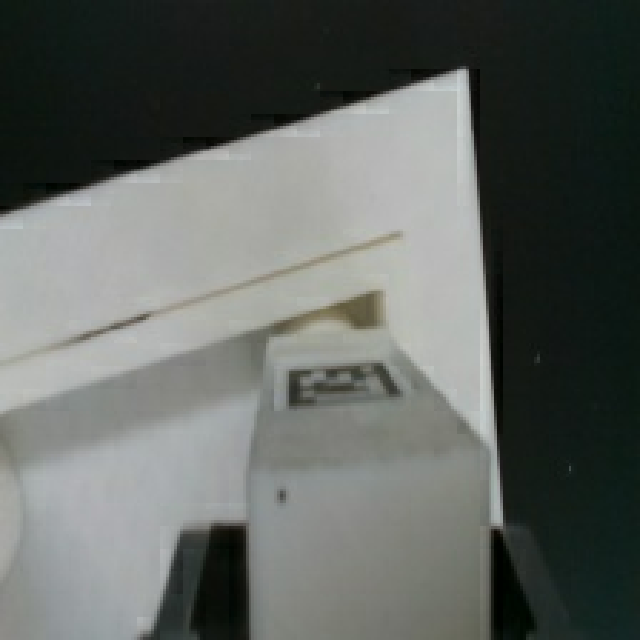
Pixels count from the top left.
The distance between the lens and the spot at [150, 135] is 145 mm.
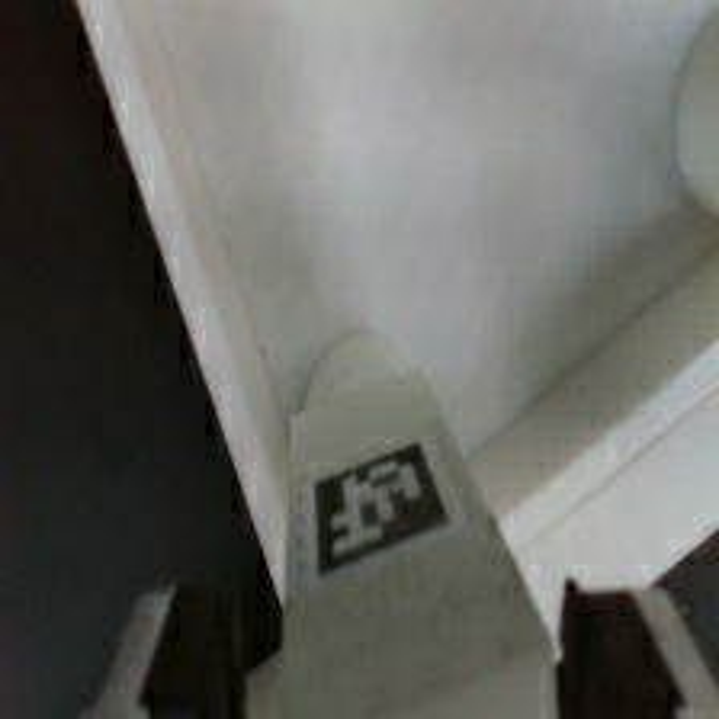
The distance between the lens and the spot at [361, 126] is 136 mm.
